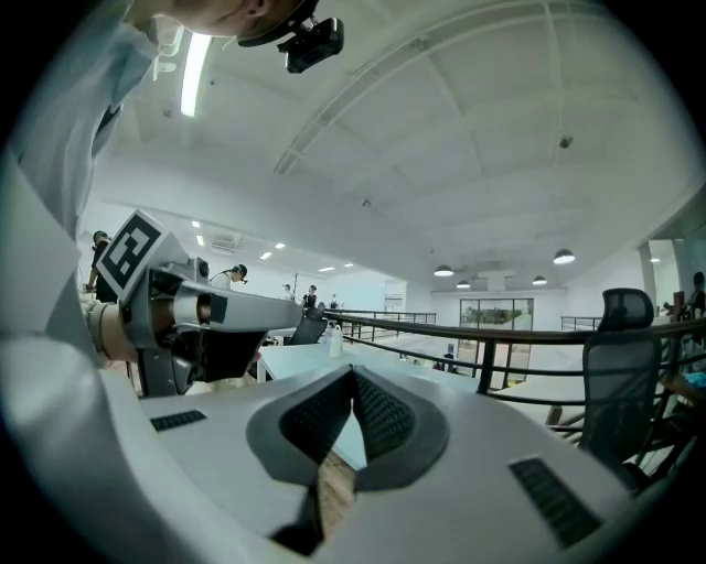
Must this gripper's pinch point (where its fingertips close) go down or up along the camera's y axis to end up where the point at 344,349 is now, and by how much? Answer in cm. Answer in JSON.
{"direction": "down", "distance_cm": 48.7}

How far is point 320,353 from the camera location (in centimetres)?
114.3

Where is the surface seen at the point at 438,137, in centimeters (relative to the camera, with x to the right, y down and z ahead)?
(127.2, -222.3, 190.4)

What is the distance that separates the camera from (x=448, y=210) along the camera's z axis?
11.741 feet

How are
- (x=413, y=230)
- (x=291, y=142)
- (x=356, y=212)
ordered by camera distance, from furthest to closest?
(x=413, y=230) → (x=356, y=212) → (x=291, y=142)

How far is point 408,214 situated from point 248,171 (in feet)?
12.025

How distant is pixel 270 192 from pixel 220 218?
1.009 metres

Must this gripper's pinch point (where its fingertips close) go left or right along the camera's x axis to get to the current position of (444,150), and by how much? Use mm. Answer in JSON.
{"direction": "right", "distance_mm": 1460}

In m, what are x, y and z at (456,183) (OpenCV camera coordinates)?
(2.013, -1.980, 2.739)

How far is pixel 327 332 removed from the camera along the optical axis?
48.88 inches

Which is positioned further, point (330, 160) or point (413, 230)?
point (413, 230)

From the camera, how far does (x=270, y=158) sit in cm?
230.2

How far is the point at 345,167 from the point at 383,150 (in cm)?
77.8

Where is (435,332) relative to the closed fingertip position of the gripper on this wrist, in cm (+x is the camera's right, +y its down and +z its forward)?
(54.7, 28.2, 93.2)

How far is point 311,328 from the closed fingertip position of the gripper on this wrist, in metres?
1.797

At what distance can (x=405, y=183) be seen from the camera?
3021 millimetres

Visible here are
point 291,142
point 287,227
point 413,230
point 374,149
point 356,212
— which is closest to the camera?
point 291,142

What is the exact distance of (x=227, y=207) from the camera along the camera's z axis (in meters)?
2.247

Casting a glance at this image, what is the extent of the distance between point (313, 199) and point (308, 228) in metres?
0.624

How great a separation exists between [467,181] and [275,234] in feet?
12.463

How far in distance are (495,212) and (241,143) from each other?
5.393 meters

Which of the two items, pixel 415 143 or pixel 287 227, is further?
pixel 287 227

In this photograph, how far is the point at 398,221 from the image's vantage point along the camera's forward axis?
171.93 inches

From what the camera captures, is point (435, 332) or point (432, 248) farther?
point (432, 248)

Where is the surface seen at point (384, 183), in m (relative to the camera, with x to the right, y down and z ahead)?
(0.602, -2.036, 3.097)

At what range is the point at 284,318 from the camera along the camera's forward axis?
137mm

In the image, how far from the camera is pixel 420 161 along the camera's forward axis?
2.436m
